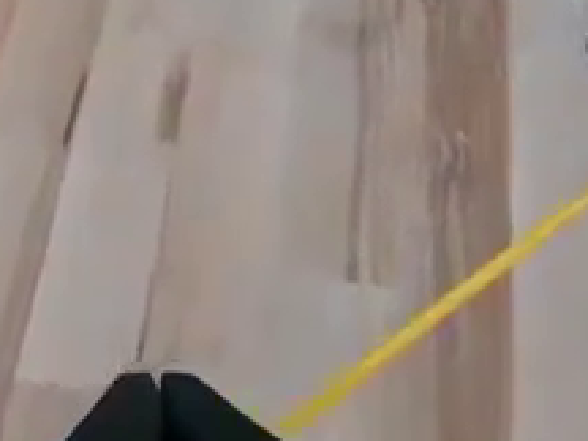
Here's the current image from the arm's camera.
In this image, is the yellow straw seen at column 466, row 292 over 30 in away from the camera?
A) No
B) Yes
A
What distance separates the surface at column 423, row 240 from the camera?
A) 6.5 in
B) 49.9 in
C) 25.3 in
D) 12.8 in
D
distance the yellow straw seen at column 466, row 292 and the surface at column 58, row 415
A) 1.3 in
B) 2.7 in
C) 11.7 in
D) 5.7 in
D
How far is the surface at column 502, row 412 located from the surface at column 357, row 134?
A) 4.3 in
B) 2.9 in
C) 1.9 in
D) 1.3 in
A
Give me the difference in range between the surface at column 368, row 137 and the surface at column 58, row 415, the first being farther.
A) 3.7 in
B) 2.3 in
B
how far away is the surface at column 502, row 412 from the camera in this shot
A) 2.6 in
B) 1.2 in
C) 11.9 in
D) 5.6 in
C
So how far away from us is the surface at column 357, row 134 in this picture?
A) 19.4 in
B) 13.5 in
B
In three-dimensional space, how far apart are the surface at column 423, row 240 and the surface at column 47, row 186?
A) 20.8 in
B) 10.5 in
C) 5.3 in
D) 2.7 in
C
